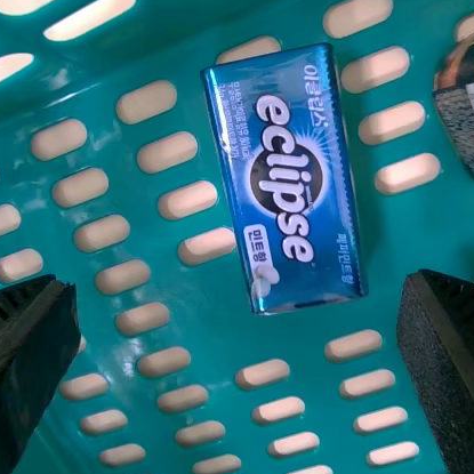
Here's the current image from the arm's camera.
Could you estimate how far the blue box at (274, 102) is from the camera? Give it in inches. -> That's 5.1 in.
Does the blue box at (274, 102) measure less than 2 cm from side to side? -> No.
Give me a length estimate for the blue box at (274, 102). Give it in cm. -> My estimate is 7.7 cm.
